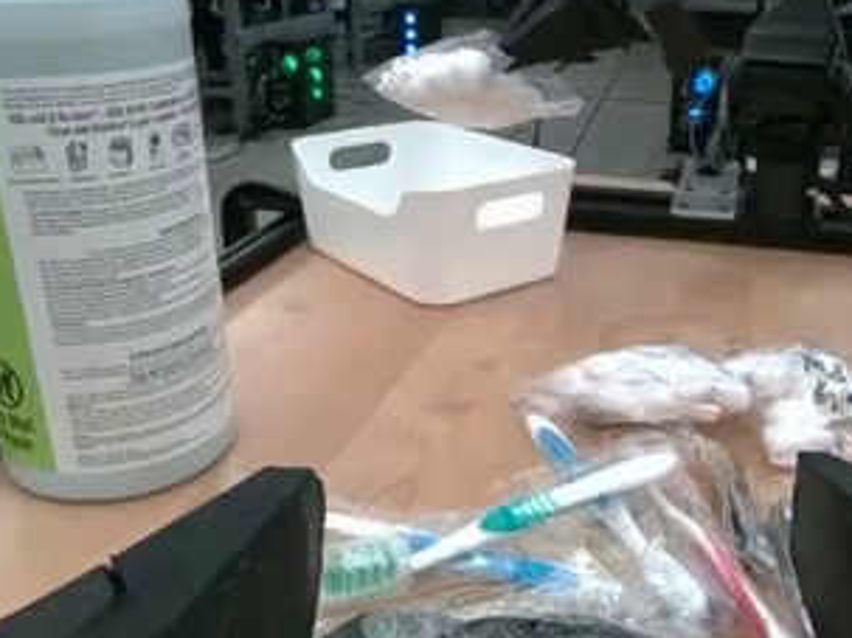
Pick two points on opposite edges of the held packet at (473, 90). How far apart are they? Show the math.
Physical size ≈ 5.2 cm
Opposite edges: (464, 127), (486, 40)
Size in the image = sqrt((486 - 464)^2 + (127 - 40)^2) = 90 px
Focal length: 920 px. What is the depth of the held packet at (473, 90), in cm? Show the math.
Depth = focal length * physical size / size in the image = 920 * 5.2 / 90 = 53.2 cm
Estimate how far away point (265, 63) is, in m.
4.548
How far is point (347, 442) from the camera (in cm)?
44.8
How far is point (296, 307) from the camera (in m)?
0.604
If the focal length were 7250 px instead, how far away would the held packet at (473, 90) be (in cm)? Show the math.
Depth = focal length * physical size / size in the image = 7250 * 5.2 / 90 = 418.9 cm
